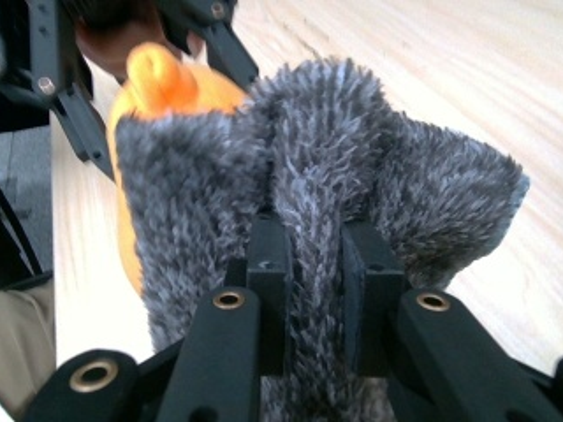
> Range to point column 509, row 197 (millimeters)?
92 mm
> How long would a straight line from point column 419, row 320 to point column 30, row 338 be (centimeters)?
33.9 cm
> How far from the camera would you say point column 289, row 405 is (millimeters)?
86 mm
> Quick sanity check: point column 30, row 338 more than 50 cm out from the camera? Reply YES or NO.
NO
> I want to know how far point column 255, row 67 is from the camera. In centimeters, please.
15.5 cm
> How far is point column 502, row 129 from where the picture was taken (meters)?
0.285 m
